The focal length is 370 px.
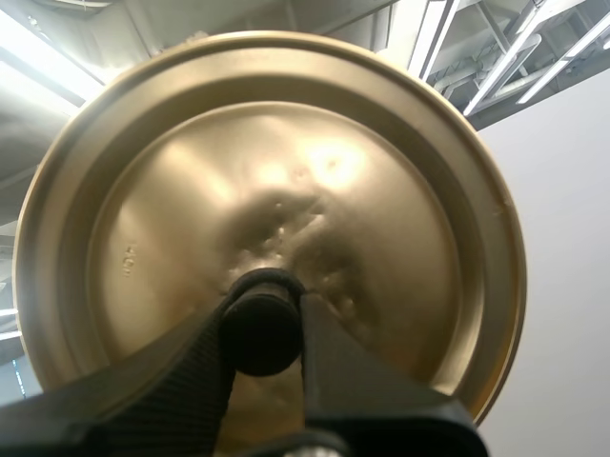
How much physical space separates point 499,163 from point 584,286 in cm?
20.3

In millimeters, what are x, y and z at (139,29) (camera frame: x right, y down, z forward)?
(-859, -988, 1831)

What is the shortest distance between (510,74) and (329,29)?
3360mm

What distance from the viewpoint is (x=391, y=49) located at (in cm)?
274.9

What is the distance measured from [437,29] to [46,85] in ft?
7.368

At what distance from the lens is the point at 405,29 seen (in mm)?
2574

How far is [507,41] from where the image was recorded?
4085 millimetres

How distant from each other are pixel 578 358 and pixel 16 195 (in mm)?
3082

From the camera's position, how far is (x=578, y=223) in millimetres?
511

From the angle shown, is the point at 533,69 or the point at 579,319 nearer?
the point at 579,319

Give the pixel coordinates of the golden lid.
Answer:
(381, 189)

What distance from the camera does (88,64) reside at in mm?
1854

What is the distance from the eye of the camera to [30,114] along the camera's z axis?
191.0cm

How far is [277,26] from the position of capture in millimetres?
2036

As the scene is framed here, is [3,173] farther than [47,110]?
Yes

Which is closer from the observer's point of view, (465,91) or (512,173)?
(512,173)

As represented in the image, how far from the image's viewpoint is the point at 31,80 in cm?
157.5

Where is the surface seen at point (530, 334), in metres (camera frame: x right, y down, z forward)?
(0.300, 0.147, 0.504)
